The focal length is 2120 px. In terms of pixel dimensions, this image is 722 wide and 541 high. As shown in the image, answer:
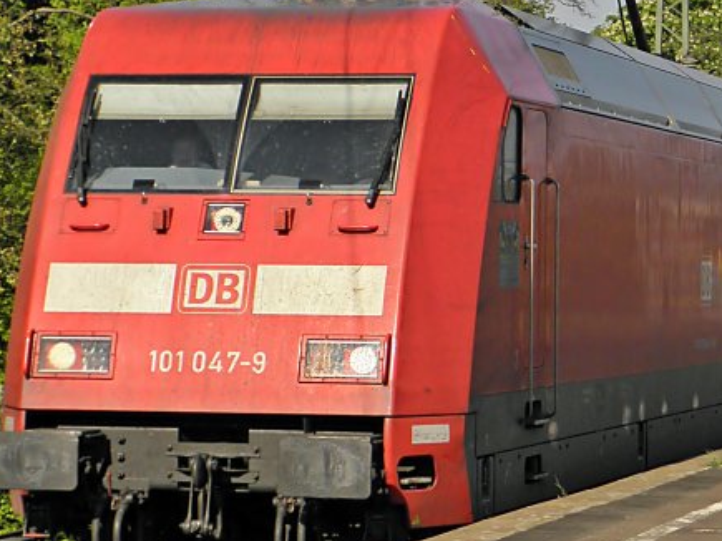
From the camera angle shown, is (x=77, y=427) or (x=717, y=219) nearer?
(x=77, y=427)

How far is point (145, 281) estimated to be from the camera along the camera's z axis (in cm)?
1253

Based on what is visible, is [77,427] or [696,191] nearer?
[77,427]

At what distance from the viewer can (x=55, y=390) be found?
1245 centimetres

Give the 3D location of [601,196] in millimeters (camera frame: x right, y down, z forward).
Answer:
(1699, -522, 14911)

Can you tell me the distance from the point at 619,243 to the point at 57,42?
19.3m

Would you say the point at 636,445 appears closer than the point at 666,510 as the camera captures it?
No

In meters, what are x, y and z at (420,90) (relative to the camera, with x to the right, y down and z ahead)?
(0.35, -1.06, 12.49)

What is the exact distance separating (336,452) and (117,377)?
1519mm

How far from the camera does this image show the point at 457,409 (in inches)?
483

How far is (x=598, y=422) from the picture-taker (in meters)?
15.2

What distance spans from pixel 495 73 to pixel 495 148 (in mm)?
480

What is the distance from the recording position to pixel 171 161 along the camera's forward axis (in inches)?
510

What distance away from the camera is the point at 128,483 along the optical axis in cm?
1224

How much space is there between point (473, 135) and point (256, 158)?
1.31 meters

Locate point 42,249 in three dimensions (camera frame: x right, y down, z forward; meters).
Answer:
(-1.90, -0.12, 12.79)

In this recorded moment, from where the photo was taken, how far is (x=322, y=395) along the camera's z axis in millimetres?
11987

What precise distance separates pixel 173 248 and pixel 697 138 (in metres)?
6.57

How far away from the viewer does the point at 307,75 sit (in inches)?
504

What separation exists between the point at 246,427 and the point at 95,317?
44.8 inches

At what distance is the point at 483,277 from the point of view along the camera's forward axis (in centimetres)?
1259
